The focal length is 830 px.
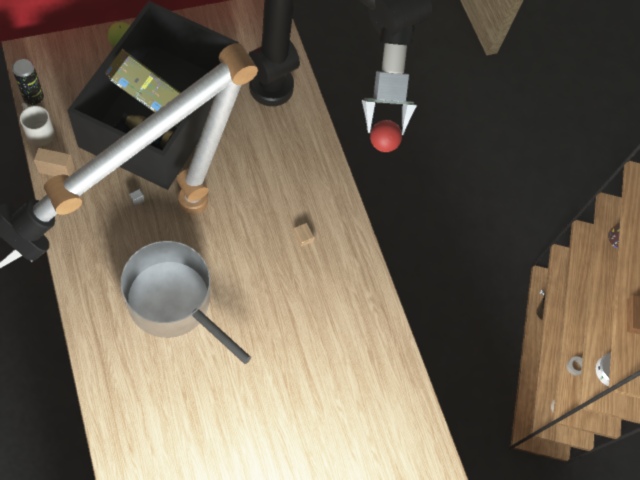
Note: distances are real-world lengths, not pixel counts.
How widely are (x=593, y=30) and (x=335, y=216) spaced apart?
1748mm

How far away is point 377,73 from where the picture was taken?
5.872 feet

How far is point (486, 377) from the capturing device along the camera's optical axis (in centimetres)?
265.1

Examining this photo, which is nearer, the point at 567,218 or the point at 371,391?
the point at 371,391

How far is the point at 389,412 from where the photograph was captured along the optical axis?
6.338ft

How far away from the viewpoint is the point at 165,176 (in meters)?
2.041

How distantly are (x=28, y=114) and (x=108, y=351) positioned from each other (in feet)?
2.112

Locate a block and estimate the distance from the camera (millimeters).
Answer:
[303,234], 2067 millimeters

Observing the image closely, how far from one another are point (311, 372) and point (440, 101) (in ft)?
4.815

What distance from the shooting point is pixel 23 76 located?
80.45 inches

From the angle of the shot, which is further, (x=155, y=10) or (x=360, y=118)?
(x=360, y=118)

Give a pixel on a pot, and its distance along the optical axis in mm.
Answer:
(171, 293), 1988 mm

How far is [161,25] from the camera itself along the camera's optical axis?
7.147 feet

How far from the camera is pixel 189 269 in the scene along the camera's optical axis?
2018mm

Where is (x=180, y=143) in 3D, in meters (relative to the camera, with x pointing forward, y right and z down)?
(2.027, -0.340, -0.235)

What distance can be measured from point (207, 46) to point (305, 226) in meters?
0.543

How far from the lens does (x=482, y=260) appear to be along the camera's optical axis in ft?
9.257

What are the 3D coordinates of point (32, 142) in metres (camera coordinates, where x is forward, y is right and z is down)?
(2.102, -0.727, -0.247)

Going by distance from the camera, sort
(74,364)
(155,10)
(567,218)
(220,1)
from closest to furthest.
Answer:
(74,364) → (155,10) → (220,1) → (567,218)
